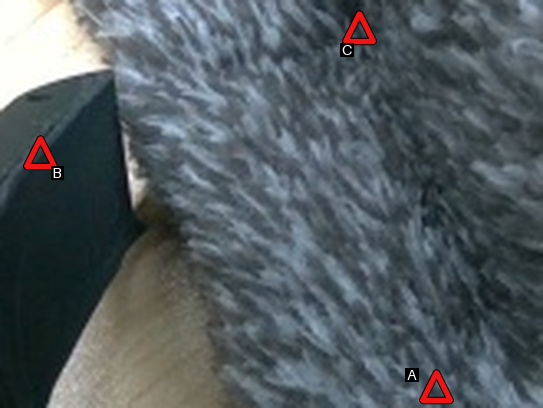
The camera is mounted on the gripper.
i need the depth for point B 3 in
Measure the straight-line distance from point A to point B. 2 in
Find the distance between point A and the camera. 3 in
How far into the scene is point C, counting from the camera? 3 in
